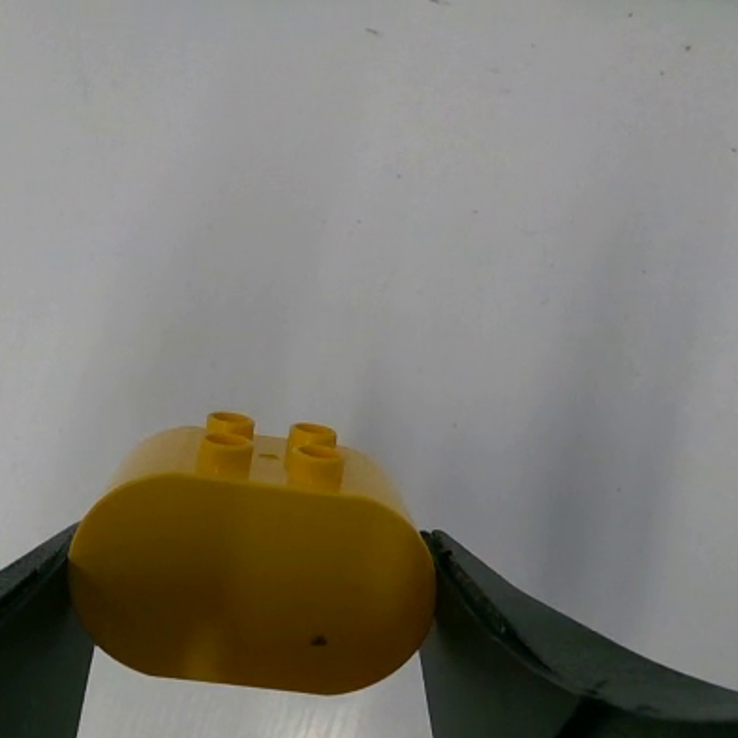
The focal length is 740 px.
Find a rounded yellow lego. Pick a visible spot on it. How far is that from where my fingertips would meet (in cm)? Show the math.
Where the fingertips would meet: pixel (259, 542), depth: about 14.9 cm
Rounded yellow lego: pixel (243, 558), depth: about 11.9 cm
Forward = object depth - fingertip depth = 11.9 - 14.9 = -3.0 cm
Right of the fingertips: about -0.1 cm
Down from the fingertips: about -0.1 cm
Distance = sqrt(forward^2 + right^2 + down^2) = sqrt((-3.0)^2 + (-0.1)^2 + (-0.1)^2) = 3.0 cm
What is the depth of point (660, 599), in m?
0.291
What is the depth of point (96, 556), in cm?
12.1
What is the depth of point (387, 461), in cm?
32.3
